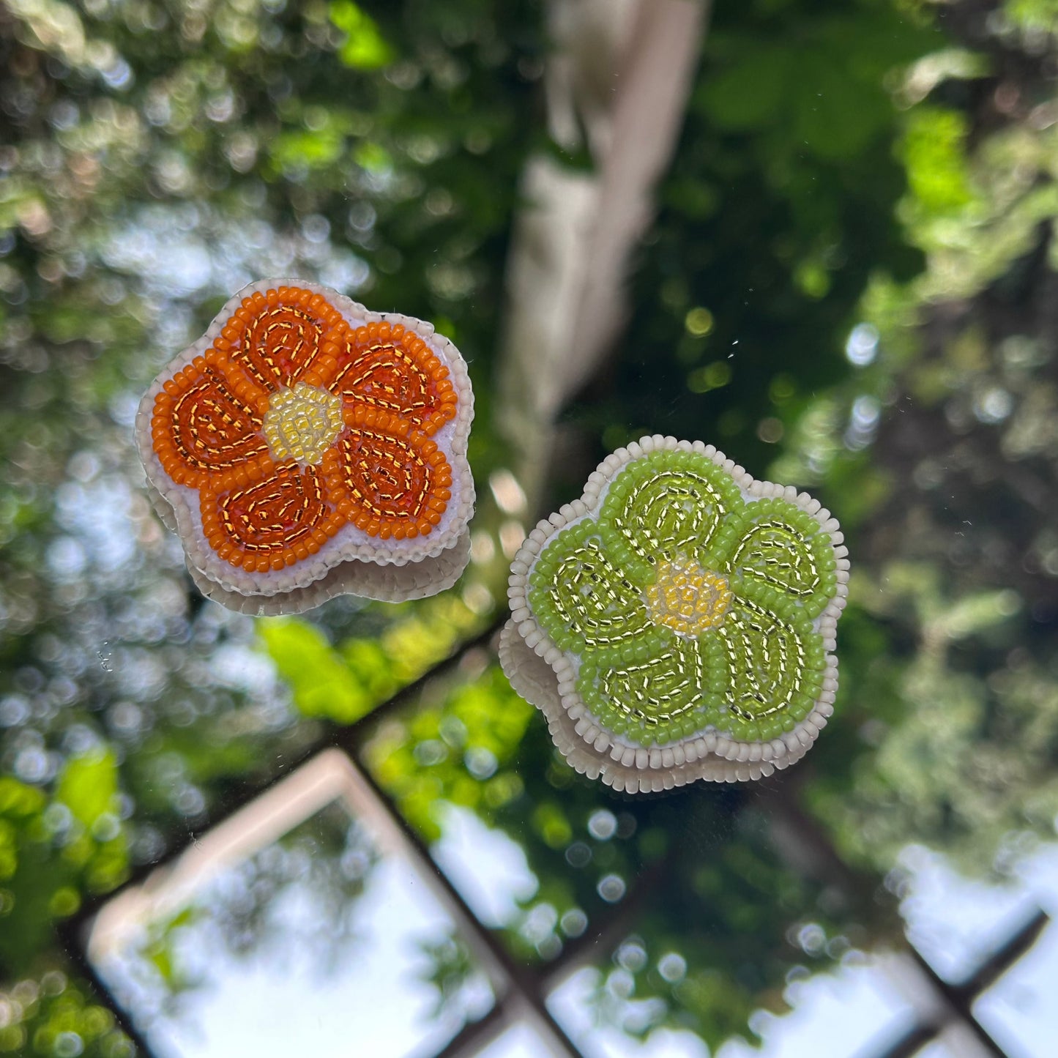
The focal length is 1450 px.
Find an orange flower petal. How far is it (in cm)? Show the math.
Position in the image: (270, 518)
Edge pixels: (203, 532), (332, 506)
Size in the image = sqrt((332 - 203)^2 + (532 - 506)^2) = 132 px
True size: about 1.7 cm
Distance = focal length * true size / size in the image = 1450 * 1.7 / 132 = 18.7 cm
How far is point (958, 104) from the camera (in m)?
0.21
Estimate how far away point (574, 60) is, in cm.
20.6
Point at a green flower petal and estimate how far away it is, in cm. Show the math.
Position in the image: (665, 509)
Edge pixels: (606, 543), (729, 474)
Size in the image = sqrt((729 - 606)^2 + (543 - 474)^2) = 141 px
True size: about 1.8 cm
Distance = focal length * true size / size in the image = 1450 * 1.8 / 141 = 18.5 cm
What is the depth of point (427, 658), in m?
0.20
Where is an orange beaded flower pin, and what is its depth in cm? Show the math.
Position in the image: (311, 452)
Edge pixels: (156, 379), (466, 531)
Size in the image = sqrt((466 - 156)^2 + (531 - 379)^2) = 345 px
True size: about 4.5 cm
Distance = focal length * true size / size in the image = 1450 * 4.5 / 345 = 18.9 cm
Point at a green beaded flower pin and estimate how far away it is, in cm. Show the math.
Position in the image: (678, 619)
Edge pixels: (596, 777), (751, 479)
Size in the image = sqrt((751 - 596)^2 + (777 - 479)^2) = 336 px
True size: about 4.4 cm
Distance = focal length * true size / size in the image = 1450 * 4.4 / 336 = 19.0 cm
